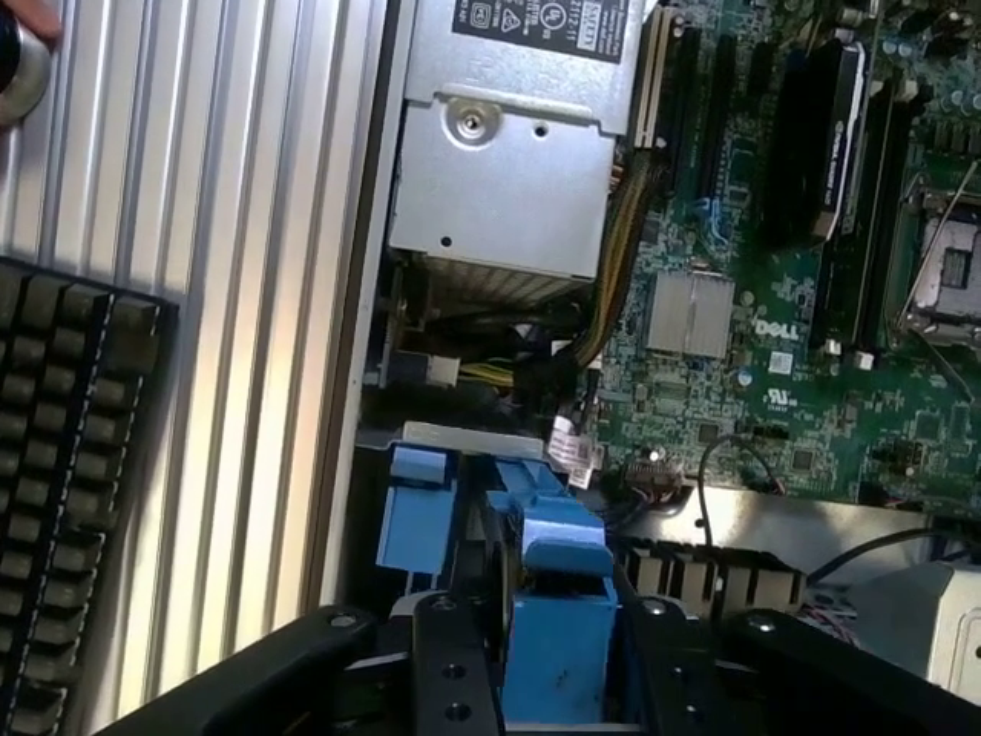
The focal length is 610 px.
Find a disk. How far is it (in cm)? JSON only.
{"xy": [560, 597], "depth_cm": 11.5}
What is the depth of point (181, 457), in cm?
34.2
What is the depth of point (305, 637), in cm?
9.6
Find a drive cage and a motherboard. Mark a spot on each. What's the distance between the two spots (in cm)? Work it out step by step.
Drive cage: pixel (414, 514), depth ≈ 19.0 cm
Motherboard: pixel (768, 336), depth ≈ 34.0 cm
Difference in the image plane ≈ 19.3 cm
Depth difference = 34.0 − 19.0 = 15.0 cm
Distance = √(difference in the image plane² + depth difference²) = √(19.3² + 15.0²) = 24.4 cm
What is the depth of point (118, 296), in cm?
30.8
